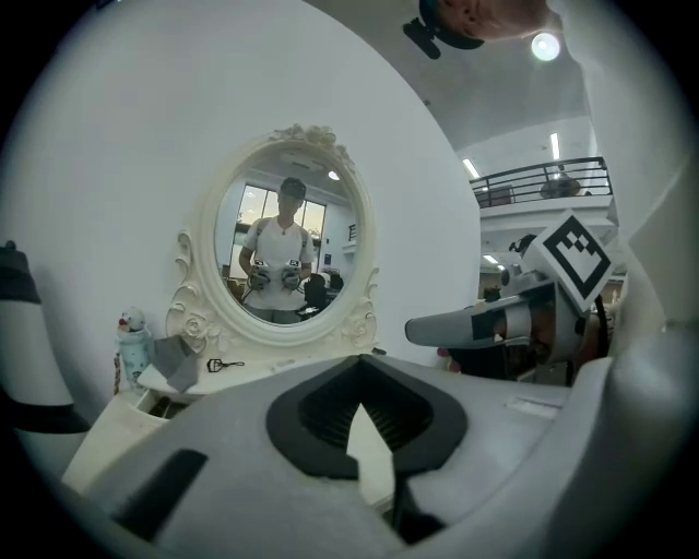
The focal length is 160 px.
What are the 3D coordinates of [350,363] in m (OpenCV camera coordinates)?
(-0.002, 0.053, 0.095)

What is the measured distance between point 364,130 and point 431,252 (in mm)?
669

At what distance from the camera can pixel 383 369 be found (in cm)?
8.5

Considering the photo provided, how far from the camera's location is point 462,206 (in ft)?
3.64

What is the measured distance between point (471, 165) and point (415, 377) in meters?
4.82

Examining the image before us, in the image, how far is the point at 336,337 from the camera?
54.1 cm

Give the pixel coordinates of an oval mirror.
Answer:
[286,254]

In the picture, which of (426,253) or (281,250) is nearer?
(281,250)

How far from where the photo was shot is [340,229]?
575mm

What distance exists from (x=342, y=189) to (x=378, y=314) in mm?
490

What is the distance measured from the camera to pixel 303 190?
490 mm

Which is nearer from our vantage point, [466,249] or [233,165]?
[233,165]

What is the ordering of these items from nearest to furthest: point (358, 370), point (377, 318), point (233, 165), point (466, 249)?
1. point (358, 370)
2. point (233, 165)
3. point (377, 318)
4. point (466, 249)

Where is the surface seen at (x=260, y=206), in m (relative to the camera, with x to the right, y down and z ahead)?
(-0.274, -0.208, 0.427)

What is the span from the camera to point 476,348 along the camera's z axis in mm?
115

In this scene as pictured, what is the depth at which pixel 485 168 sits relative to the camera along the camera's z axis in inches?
111.30

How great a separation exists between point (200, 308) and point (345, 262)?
1.524 feet

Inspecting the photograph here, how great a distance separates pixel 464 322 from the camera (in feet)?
0.36
